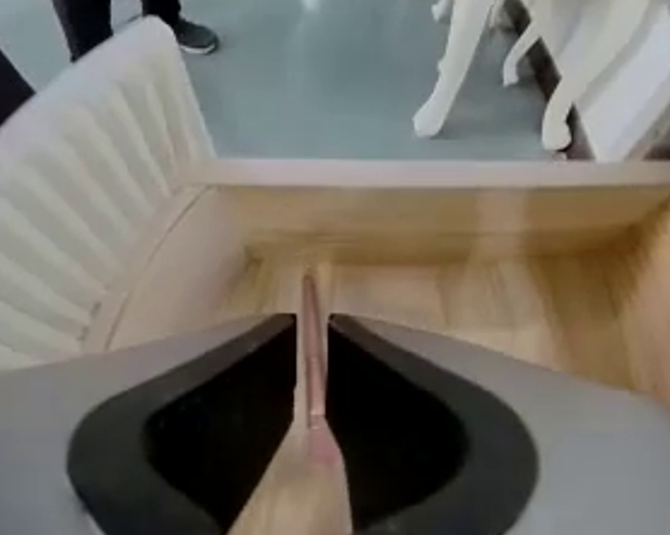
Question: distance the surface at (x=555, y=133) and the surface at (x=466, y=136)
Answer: 25.1 centimetres

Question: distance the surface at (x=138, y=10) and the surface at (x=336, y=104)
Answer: 98.2 centimetres

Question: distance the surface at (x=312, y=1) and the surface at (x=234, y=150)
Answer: 77.7 centimetres

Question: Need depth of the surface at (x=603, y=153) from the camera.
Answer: 77.1 centimetres

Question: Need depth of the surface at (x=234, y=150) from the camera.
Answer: 91.4 centimetres

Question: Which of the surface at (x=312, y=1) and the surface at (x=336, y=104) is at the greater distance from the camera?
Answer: The surface at (x=312, y=1)

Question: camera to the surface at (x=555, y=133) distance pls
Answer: 86.6 centimetres

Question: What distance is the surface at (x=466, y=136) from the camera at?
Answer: 94.0 centimetres

